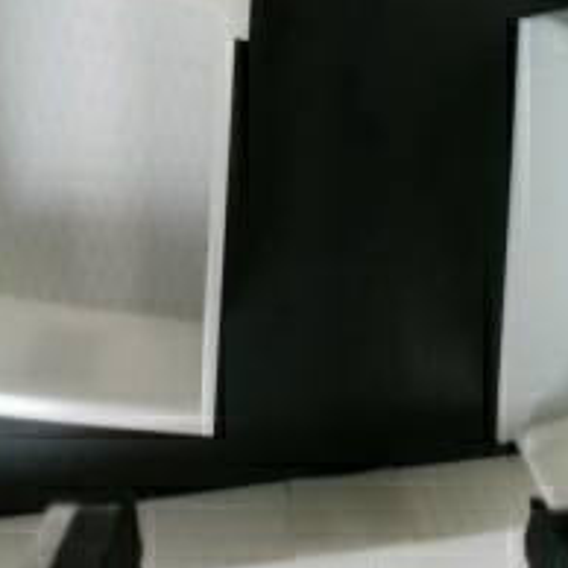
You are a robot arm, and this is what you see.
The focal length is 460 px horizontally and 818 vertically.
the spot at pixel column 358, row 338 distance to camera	8.1 inches
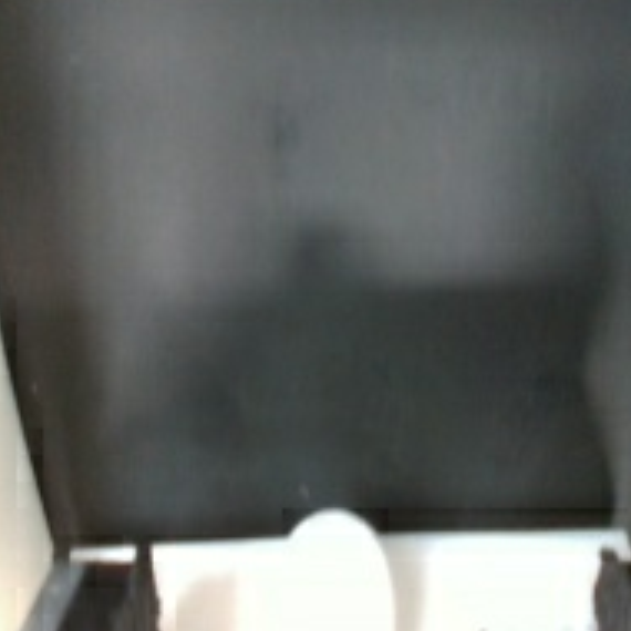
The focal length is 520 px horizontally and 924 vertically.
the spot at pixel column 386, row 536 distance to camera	4.3 inches
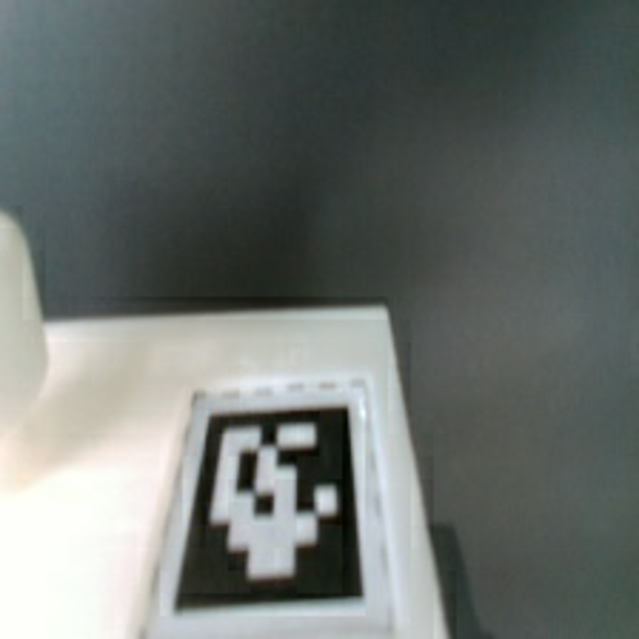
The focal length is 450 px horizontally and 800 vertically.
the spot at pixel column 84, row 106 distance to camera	4.3 inches
